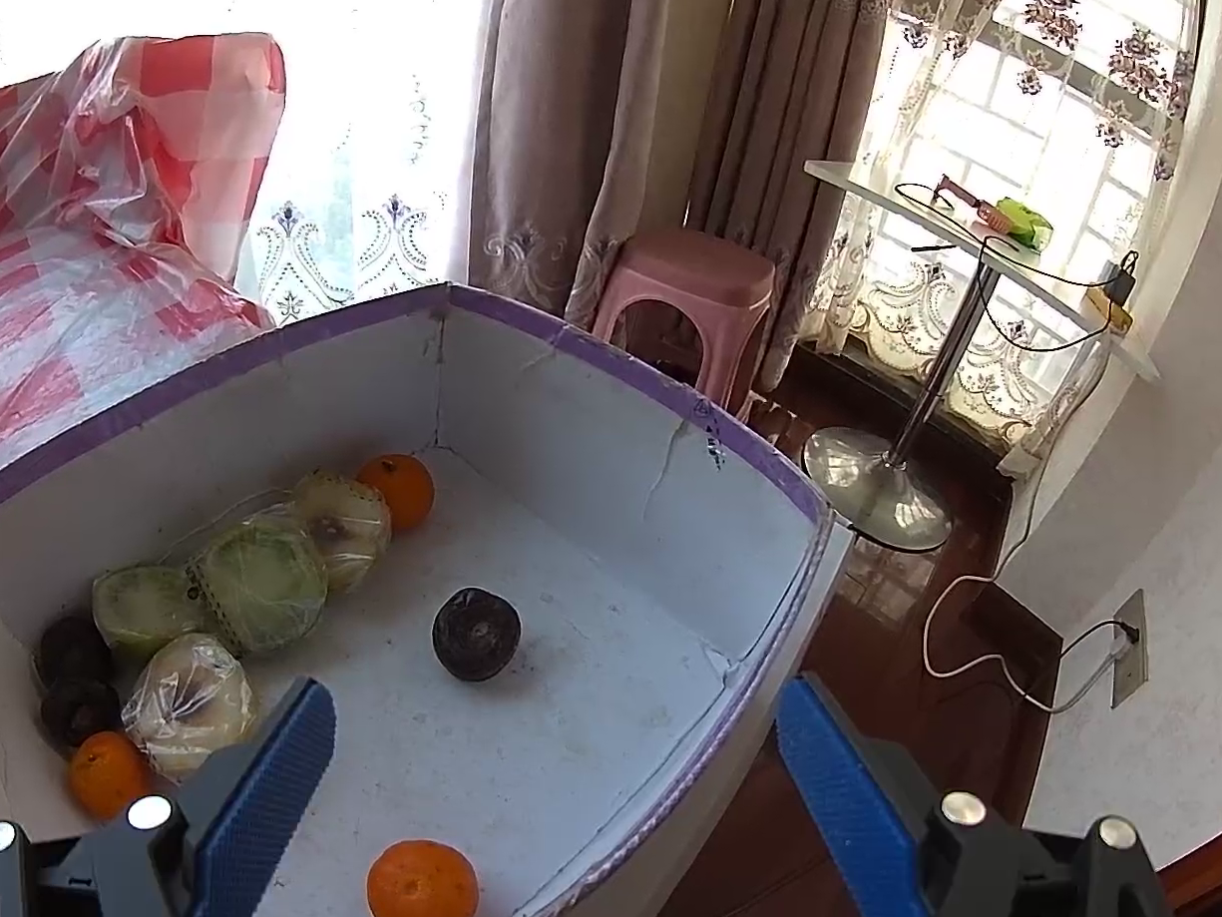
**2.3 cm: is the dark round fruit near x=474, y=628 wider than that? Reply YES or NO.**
YES

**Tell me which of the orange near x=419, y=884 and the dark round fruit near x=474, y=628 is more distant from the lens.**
the dark round fruit

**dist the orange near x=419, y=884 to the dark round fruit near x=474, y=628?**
around 12.1 cm

